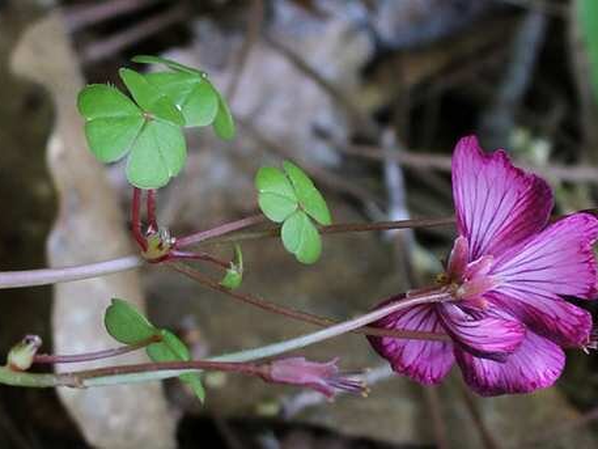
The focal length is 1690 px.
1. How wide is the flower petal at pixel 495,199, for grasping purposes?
0.9 centimeters
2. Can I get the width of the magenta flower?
2.1 centimeters
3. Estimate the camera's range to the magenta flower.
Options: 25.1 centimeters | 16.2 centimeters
16.2 centimeters
